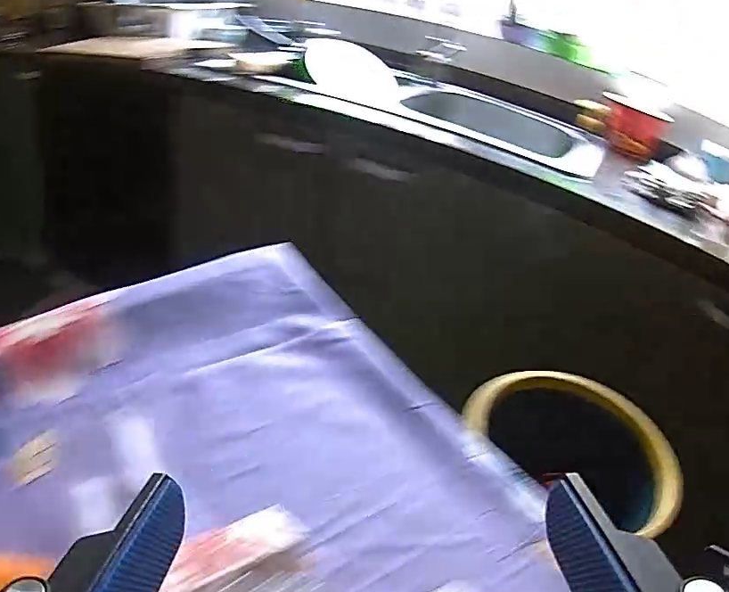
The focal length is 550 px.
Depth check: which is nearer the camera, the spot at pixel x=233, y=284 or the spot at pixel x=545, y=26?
The spot at pixel x=233, y=284.
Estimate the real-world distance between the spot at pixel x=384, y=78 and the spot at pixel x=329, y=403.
Roughly 0.935 meters.
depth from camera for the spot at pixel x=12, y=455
Roughly 0.324 meters.
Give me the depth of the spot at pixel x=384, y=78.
Roughly 1.164 meters.
